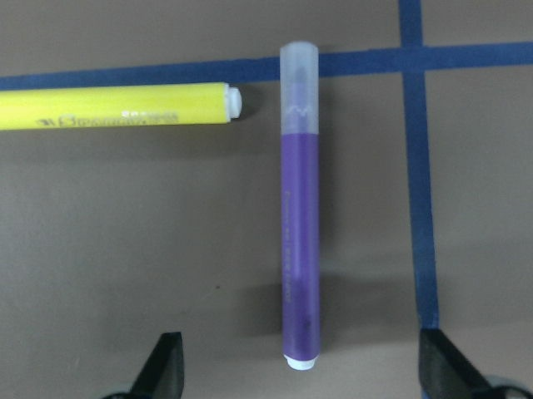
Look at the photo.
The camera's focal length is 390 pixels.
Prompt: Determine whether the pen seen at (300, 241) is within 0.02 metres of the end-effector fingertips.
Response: nope

